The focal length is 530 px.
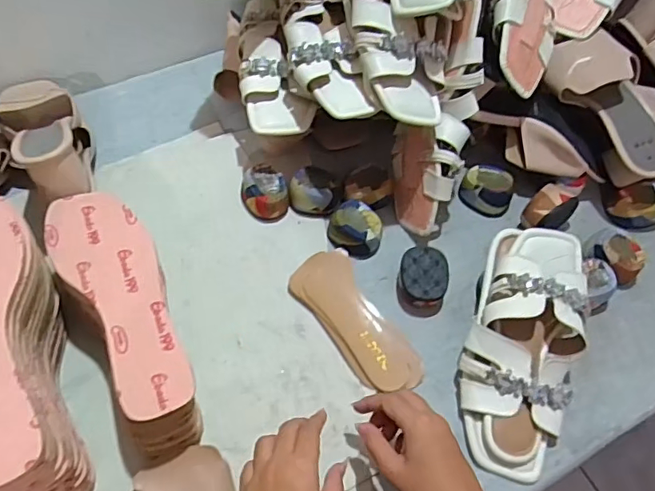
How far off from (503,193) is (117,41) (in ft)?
1.809

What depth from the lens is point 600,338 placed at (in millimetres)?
583

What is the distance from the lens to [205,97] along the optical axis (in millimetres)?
710

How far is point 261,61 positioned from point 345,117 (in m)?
0.124

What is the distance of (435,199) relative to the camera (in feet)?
1.905

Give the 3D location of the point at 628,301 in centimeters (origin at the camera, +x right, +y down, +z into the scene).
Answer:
(33.5, 6.2, 60.1)

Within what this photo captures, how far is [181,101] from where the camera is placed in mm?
705

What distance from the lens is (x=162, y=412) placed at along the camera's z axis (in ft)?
1.357

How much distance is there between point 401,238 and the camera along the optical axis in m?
0.630

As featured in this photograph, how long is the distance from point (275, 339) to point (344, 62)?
29.7 cm

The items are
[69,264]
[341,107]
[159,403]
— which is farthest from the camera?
[341,107]

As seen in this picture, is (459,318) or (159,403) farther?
(459,318)

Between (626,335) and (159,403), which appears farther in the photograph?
(626,335)

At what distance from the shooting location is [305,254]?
0.596m

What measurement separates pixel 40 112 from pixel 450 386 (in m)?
0.562

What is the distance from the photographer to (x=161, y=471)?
452mm

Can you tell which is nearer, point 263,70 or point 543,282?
point 543,282

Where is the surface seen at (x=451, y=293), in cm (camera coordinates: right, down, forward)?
(13.8, 5.3, 59.6)

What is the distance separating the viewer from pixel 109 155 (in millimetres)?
646

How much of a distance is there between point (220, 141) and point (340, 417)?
1.219 ft

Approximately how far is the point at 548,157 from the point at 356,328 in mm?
305

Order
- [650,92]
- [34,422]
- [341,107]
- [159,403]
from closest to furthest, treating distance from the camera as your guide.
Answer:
1. [34,422]
2. [159,403]
3. [341,107]
4. [650,92]

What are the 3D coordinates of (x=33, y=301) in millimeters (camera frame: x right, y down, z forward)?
(-246, 47, 435)
